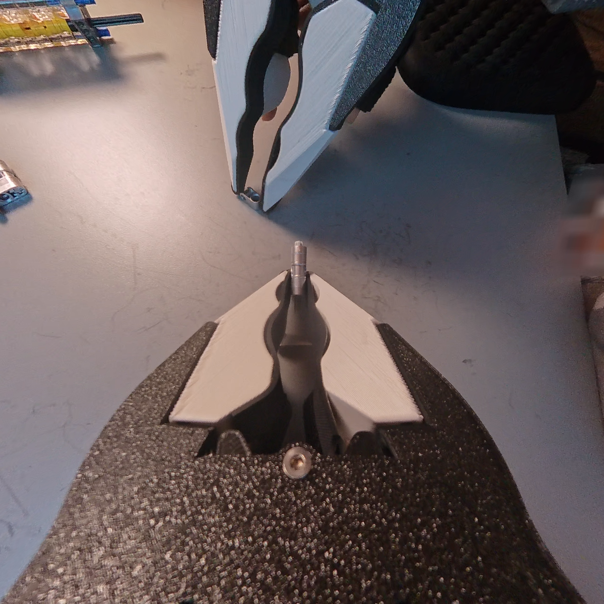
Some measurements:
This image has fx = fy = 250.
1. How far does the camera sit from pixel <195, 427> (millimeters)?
roughly 63 mm
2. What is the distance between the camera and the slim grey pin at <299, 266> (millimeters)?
roughly 126 mm
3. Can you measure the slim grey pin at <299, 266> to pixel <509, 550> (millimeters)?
roughly 109 mm
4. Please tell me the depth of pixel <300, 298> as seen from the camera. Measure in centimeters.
roughly 16.0 cm
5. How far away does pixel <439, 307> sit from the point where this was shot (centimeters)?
roughly 16.9 cm
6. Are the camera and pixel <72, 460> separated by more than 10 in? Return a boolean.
false
